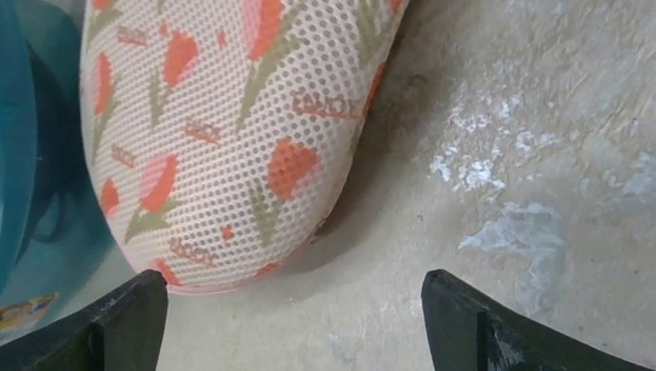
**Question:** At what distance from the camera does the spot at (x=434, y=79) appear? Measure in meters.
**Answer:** 0.189 metres

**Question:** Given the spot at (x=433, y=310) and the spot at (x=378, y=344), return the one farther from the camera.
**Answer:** the spot at (x=378, y=344)

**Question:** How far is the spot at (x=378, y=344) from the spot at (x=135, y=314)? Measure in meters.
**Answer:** 0.111 metres

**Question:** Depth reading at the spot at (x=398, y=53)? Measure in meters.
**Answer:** 0.198 metres

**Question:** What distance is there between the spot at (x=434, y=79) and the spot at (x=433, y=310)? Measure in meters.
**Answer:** 0.085 metres

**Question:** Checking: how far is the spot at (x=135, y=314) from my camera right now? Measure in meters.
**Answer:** 0.116 metres

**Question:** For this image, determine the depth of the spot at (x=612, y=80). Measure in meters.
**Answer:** 0.153 metres

